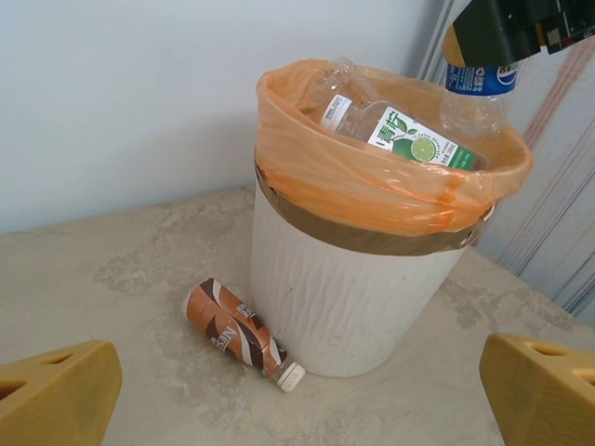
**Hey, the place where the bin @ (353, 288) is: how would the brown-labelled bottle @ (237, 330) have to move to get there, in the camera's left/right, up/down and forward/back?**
12.0 cm to the right, then 6.2 cm up, then 7.6 cm back

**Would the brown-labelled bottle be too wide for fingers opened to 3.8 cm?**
Yes

